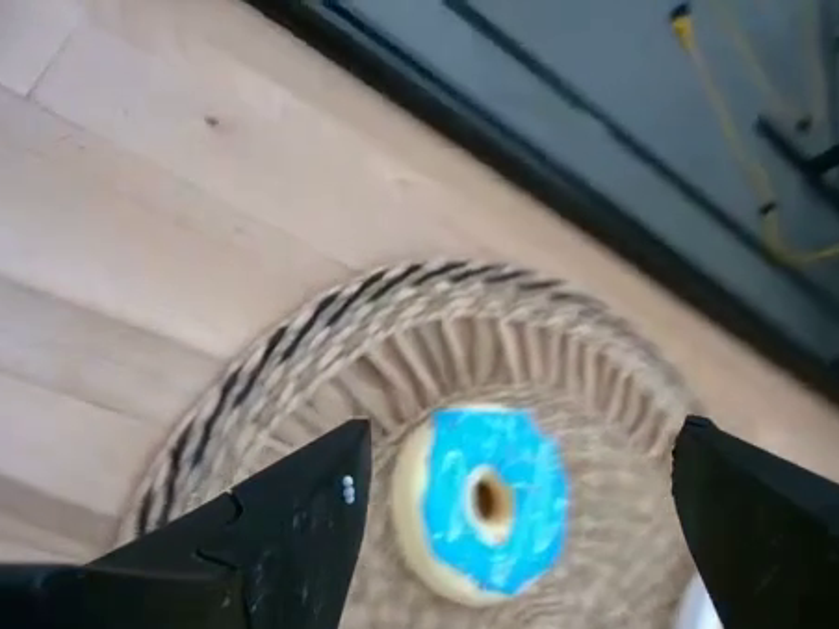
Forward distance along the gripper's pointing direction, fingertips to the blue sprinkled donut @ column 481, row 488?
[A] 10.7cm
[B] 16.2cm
[A]
